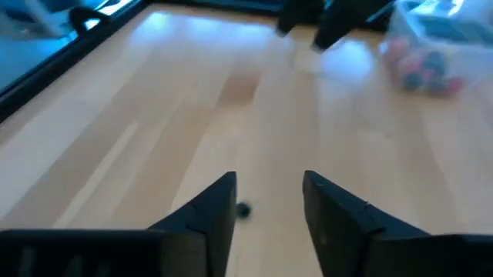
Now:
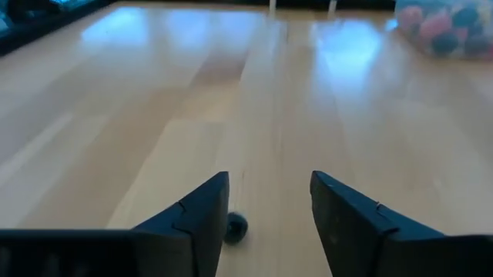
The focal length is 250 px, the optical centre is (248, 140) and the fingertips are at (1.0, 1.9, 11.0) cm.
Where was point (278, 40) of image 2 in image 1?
[285, 60]
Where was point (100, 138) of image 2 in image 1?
[158, 144]
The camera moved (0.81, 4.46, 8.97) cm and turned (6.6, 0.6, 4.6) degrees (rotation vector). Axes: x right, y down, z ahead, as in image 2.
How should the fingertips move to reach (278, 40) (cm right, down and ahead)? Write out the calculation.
Match in image 1: (285, 60)
Lens distortion: small
Without the rotation = (285, 60) rotated by (-6.6, -0.6, -4.6) degrees = (276, 88)
Parallax in y = 88 − 40 = 48 px
Pixels from centre = 88 − 140 = -52 px
Depth = (focal length × move down − pixels from centre × move ahead) ÷ parallax = (250 × 4.46 − (-52) × 8.97) ÷ 48 = (1115 − (-466.44)) ÷ 48 = 1581.44 ÷ 48 = 32.9 cm
Right of the camera ≈ 4.0 cm
Down from the camera ≈ -13.3 cm
From the fingertips = (right, down, depth) − fingertips = (4.0, -13.3, 32.9) − (1.0, 1.9, 11.0) = (3.0, -15.2, 21.9) cm
Between the fingers? no
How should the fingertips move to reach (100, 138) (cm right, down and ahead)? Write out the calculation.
Match in image 1: (158, 144)
Lens distortion: small
Without the rotation = (158, 144) rotated by (-6.6, -0.6, -4.6) degrees = (156, 180)
Parallax in x = 156 − 100 = 56 px
Pixels from centre = 156 − 248 = -92 px
Depth = (focal length × move right − pixels from centre × move ahead) ÷ parallax = (250 × 0.81 − (-92) × 8.97) ÷ 56 = (202.5 − (-825.24)) ÷ 56 = 1027.74 ÷ 56 = 18.4 cm
Right of the camera = (x − centre x) × depth ÷ focal length = (100 − 248) × 18.4 ÷ 250 = -10.9 cm
Down from the camera = (y − centre y) × depth ÷ focal length = (138 − 140) × 18.4 ÷ 250 = -0.1 cm
From the fingertips = (right, down, depth) − fingertips = (-10.9, -0.1, 18.4) − (1.0, 1.9, 11.0) = (-11.9, -2.0, 7.4) cm
Between the fingers? no
